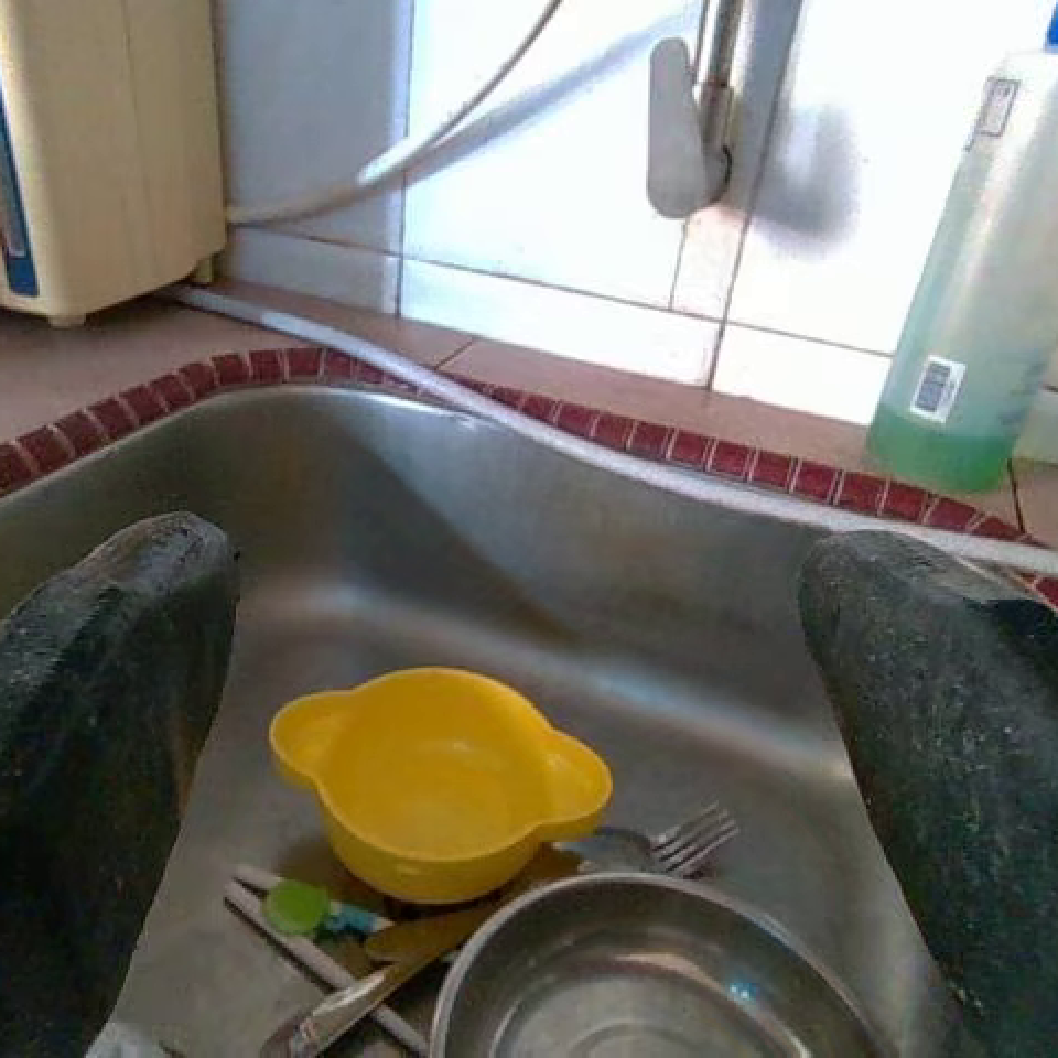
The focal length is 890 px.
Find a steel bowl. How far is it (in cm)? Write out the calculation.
Location: (646, 979)
Opposite edges: (455, 964), (814, 964)
Size in the image = 814 − 455 = 359 px
Actual size ≈ 13.7 cm
Depth = focal length × actual size ÷ size in the image = 890 × 13.7 ÷ 359 = 34.0 cm
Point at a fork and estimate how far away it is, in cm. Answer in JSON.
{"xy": [657, 838], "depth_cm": 40.6}
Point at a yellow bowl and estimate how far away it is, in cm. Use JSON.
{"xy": [437, 776], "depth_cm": 39.9}
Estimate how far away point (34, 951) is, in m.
0.059
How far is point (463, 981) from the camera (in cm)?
31.4
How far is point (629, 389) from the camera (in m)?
0.469
